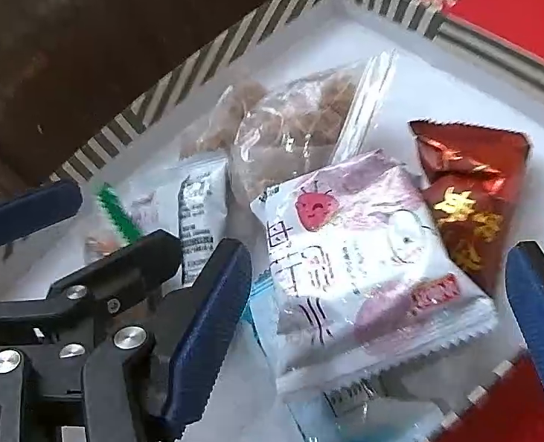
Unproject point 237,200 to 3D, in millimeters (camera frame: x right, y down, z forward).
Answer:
(-15, -8, 197)

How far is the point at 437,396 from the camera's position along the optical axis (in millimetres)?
134

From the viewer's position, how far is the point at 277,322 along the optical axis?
0.142 meters

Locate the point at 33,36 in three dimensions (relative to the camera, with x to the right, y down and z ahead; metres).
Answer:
(-0.224, -0.149, 0.348)

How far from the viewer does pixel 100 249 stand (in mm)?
209

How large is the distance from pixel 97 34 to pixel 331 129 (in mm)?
299

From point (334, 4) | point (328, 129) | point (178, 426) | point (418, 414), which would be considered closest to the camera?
point (178, 426)

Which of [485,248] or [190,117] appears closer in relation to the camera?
[485,248]

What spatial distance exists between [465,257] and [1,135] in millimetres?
426

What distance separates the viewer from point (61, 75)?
385 millimetres

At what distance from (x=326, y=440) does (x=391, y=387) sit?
1.09 inches

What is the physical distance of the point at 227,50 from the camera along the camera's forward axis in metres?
0.256

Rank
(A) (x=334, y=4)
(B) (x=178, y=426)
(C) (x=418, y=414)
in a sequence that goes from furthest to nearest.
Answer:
(A) (x=334, y=4) > (C) (x=418, y=414) > (B) (x=178, y=426)

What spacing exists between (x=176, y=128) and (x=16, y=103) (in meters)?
0.227

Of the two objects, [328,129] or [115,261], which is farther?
[328,129]

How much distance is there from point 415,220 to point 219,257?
0.185ft

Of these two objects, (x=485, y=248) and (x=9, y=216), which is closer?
(x=485, y=248)

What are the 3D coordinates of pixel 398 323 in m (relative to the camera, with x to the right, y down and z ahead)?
(0.034, 0.029, 0.123)

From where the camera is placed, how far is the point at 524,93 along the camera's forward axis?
0.167 metres

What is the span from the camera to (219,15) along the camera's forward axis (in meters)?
0.413

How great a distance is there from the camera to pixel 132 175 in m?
0.271

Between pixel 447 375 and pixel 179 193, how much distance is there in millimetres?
133

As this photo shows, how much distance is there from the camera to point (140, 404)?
0.070m
